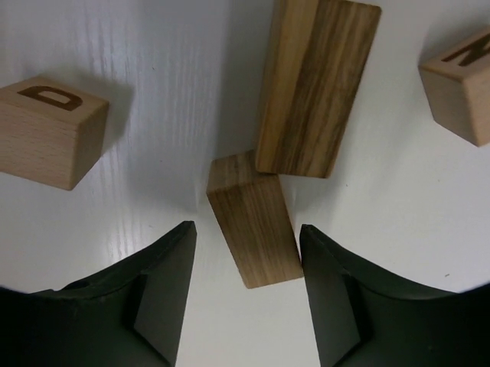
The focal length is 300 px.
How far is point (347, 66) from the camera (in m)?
0.096
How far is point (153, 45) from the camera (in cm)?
11.5
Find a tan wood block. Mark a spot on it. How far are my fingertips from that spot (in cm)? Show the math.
Where the fingertips would meet: at (244, 230), depth ≈ 14.9 cm
Tan wood block: at (51, 121), depth ≈ 10.1 cm
Ahead = object depth - fingertip depth = 10.1 - 14.9 = -4.8 cm
Right of the fingertips ≈ -6.4 cm
Down from the fingertips ≈ -4.4 cm
Straight-line distance = √(ahead² + right² + down²) = √((-4.8)² + (-6.4)² + (-4.4)²) = 9.1 cm
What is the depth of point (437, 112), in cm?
13.0
